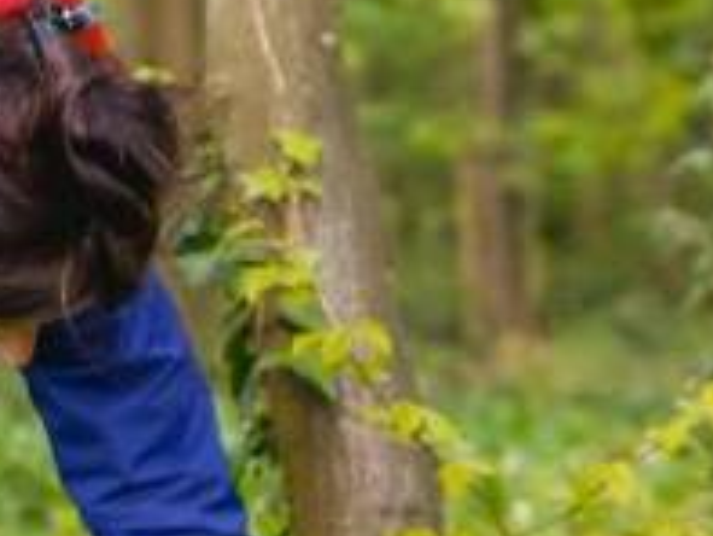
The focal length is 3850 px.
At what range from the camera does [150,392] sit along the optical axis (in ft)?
13.2

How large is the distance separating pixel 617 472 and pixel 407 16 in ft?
51.1

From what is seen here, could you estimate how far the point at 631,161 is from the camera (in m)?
22.5

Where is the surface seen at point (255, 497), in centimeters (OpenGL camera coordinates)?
(-12, -28, -464)

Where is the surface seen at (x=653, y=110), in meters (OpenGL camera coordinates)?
(1.56, 0.83, -20.19)

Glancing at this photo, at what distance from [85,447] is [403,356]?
0.68 meters

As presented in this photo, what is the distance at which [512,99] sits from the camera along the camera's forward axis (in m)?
19.4

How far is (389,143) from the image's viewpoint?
79.4ft

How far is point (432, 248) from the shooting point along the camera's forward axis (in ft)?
89.5

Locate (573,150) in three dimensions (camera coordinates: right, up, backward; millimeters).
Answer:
(1161, 629, -20555)

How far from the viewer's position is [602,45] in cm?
2594

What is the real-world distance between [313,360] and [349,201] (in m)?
0.29

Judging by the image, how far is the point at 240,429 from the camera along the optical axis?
181 inches

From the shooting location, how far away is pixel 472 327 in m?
21.0

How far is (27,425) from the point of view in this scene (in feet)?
40.6
